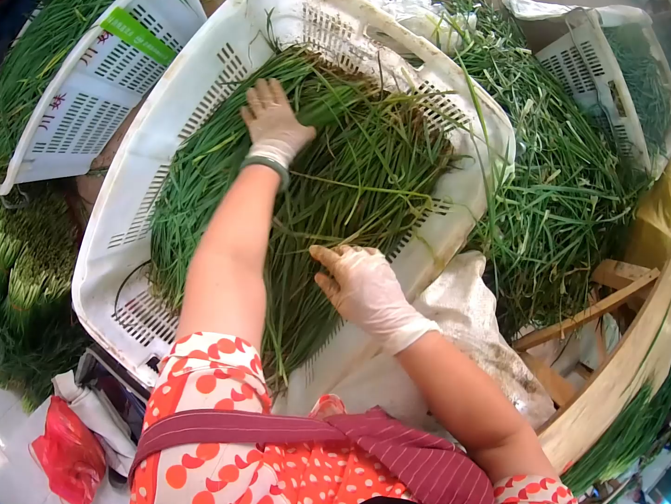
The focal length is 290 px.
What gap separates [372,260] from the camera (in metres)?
0.310

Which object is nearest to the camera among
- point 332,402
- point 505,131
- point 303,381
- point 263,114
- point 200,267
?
point 200,267

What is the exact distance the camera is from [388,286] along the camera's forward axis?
29.5 cm

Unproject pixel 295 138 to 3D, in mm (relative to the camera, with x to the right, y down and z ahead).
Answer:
(-59, -163, 388)

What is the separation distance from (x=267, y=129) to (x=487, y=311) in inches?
14.90

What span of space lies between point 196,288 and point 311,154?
31.1 centimetres

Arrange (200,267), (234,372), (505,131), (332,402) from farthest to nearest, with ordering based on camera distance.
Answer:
(505,131), (332,402), (200,267), (234,372)

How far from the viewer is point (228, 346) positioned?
0.615 ft

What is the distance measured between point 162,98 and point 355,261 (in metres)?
0.334

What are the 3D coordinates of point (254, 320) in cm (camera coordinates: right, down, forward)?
(-7.4, 6.3, 25.0)

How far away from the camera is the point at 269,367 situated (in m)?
0.533

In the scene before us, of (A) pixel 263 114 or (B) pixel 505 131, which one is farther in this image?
(A) pixel 263 114

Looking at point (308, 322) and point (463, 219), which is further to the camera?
point (308, 322)

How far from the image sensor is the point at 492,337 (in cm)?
28.8

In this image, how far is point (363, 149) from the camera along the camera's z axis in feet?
1.423

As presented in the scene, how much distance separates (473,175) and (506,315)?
1.193 ft

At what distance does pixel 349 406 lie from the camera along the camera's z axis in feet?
1.060

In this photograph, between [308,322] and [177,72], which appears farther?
[308,322]

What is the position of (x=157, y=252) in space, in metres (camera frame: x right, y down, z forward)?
(-0.369, 0.004, 0.508)

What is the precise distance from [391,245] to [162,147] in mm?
420

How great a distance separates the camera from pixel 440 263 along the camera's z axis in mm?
353

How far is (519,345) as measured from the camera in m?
0.528

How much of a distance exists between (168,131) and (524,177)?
598mm
